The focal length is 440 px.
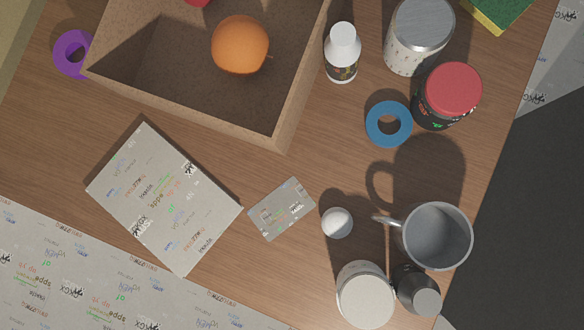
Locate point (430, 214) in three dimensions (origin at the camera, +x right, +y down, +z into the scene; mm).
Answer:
(189, 68, 605)

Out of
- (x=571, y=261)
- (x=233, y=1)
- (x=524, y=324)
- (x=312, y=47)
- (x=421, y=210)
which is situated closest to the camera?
(x=312, y=47)

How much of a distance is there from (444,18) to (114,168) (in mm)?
485

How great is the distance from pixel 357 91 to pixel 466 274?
2.934 feet

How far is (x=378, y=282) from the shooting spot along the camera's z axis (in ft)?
1.651

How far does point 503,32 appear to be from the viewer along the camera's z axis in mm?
622

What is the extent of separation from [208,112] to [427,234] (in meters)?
0.354

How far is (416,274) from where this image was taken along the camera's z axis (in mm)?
507

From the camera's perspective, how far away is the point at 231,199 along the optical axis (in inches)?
24.49

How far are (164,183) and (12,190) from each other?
0.244 metres

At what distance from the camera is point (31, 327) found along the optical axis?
154.7 cm

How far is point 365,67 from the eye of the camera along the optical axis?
636mm

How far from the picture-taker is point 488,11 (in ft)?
1.962

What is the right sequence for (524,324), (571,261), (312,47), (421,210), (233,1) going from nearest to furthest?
(312,47) → (421,210) → (233,1) → (571,261) → (524,324)

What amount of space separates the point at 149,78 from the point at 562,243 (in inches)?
31.73

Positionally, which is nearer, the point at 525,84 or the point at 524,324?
the point at 525,84

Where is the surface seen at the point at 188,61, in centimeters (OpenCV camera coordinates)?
(-15.4, -15.4, 65.9)

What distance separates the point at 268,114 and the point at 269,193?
4.48 inches

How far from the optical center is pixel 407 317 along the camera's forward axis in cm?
59.9

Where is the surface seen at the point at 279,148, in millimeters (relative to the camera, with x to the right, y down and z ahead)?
(-15, -21, 563)

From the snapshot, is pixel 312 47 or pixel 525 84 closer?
pixel 312 47

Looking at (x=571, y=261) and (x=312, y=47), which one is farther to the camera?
(x=571, y=261)

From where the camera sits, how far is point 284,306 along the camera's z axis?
616 mm
